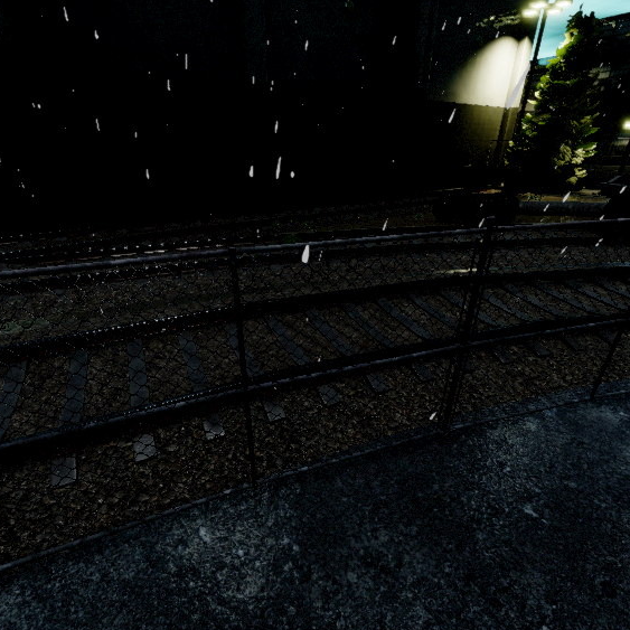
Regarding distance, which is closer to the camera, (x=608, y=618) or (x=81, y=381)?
(x=608, y=618)

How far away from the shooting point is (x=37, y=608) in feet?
7.28

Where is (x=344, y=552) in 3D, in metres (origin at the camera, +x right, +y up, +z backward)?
(0.21, -1.77, -2.59)

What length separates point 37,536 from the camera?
260 cm

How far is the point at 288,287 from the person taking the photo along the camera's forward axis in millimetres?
7722

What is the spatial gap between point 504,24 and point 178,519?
30.7 meters

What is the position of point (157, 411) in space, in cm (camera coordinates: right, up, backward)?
(-107, -66, -238)

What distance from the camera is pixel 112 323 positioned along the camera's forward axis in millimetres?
5764

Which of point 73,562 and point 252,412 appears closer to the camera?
point 73,562

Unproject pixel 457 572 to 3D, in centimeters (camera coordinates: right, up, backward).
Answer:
(100, -183, -248)

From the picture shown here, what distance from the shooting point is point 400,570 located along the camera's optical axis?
8.15 ft

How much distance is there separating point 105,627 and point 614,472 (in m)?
4.28

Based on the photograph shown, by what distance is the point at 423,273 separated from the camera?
339 inches

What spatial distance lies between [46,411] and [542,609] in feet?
15.5

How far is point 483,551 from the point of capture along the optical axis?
8.60ft

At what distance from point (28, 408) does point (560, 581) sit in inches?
200

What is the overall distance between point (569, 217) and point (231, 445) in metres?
17.6

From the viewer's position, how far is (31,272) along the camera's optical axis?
1796mm

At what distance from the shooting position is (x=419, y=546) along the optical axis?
264 cm

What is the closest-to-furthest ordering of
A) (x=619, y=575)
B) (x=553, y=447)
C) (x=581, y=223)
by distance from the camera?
1. (x=619, y=575)
2. (x=581, y=223)
3. (x=553, y=447)

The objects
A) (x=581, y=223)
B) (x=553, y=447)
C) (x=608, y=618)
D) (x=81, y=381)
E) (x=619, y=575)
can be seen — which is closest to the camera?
(x=608, y=618)

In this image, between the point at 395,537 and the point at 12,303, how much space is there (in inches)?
293

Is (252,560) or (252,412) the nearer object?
(252,560)
